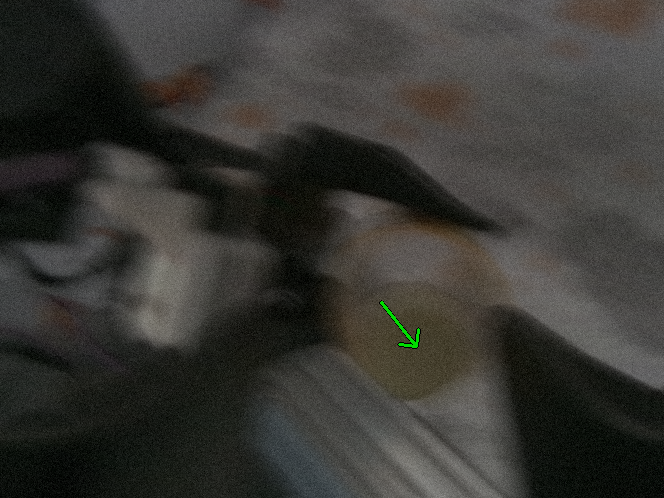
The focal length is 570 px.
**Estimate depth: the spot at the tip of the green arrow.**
0.159 m

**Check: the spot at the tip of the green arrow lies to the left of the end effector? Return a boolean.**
false

